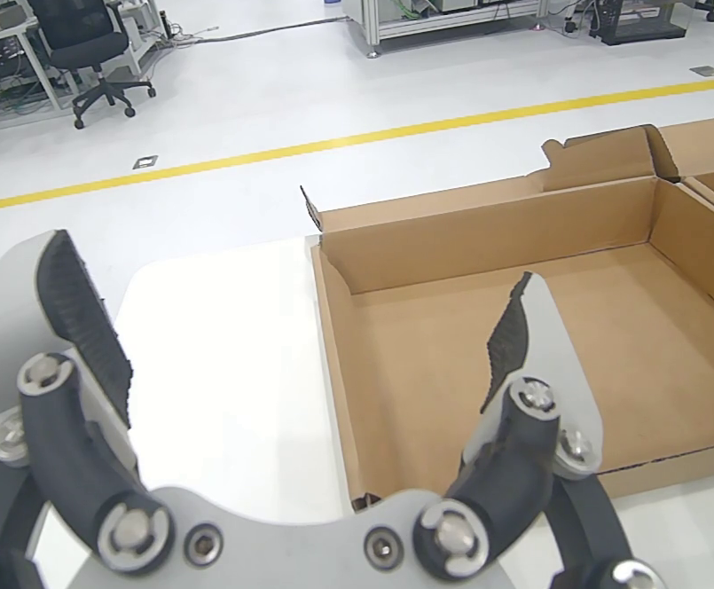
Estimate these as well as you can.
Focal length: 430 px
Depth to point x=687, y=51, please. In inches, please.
98.8 in
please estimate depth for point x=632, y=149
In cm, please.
42.5 cm
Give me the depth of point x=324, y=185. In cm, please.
186.1 cm
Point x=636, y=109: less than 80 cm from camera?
No
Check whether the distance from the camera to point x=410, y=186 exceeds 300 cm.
No
